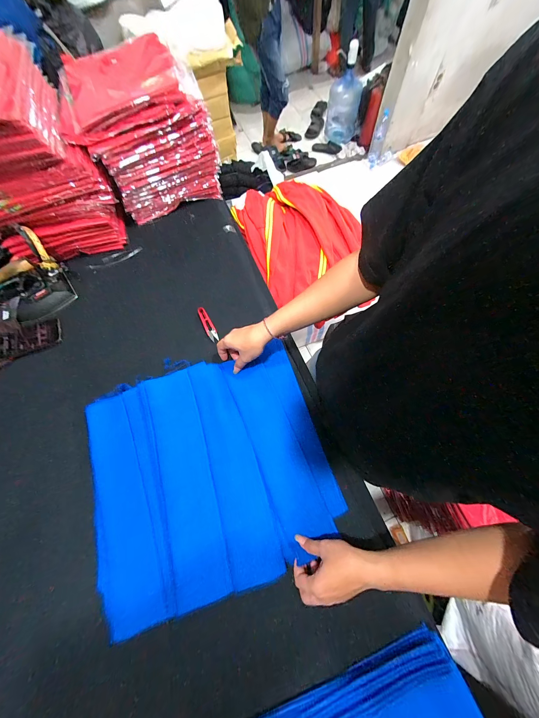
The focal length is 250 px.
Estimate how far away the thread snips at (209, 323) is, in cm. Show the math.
Opposite edges: (198, 307), (216, 343)
True size ≈ 10.3 cm
Apparent size = √((216 − 198)² + (343 − 307)²) = 40 px
Distance = focal length × true size / apparent size = 250 × 10.3 / 40 = 64.4 cm
